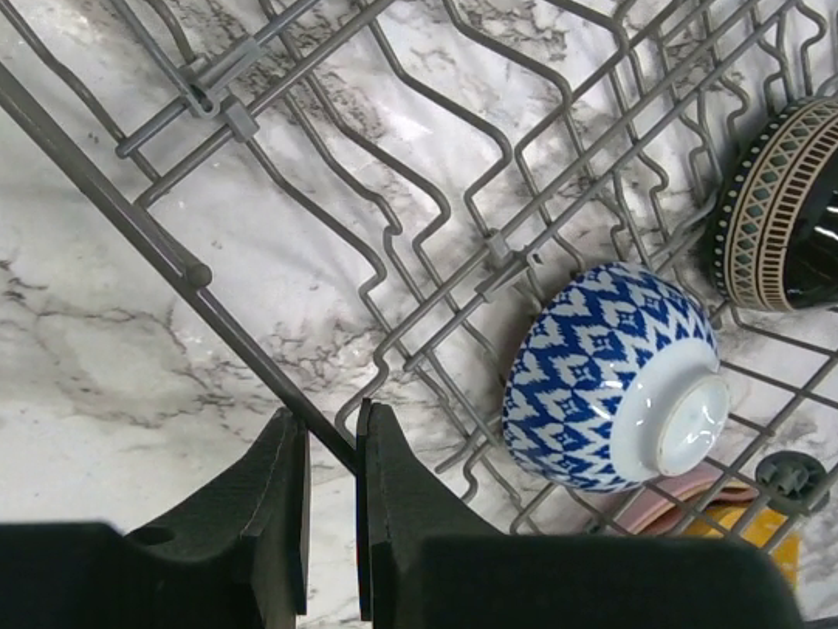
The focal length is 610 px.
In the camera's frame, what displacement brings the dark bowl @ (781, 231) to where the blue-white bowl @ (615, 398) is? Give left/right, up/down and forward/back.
Left 9.5 centimetres, down 7.5 centimetres and back 3.9 centimetres
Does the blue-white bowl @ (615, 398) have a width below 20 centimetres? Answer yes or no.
Yes
